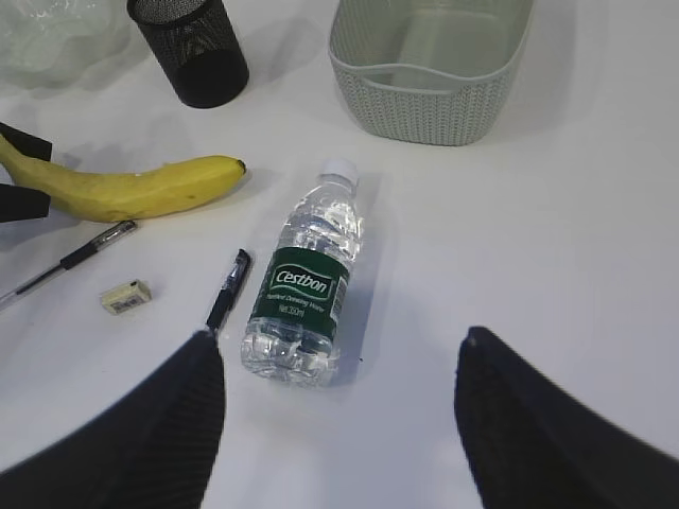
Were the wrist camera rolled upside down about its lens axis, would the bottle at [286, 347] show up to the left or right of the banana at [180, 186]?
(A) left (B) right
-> (A) left
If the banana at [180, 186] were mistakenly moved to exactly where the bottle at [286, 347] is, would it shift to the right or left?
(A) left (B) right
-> (B) right
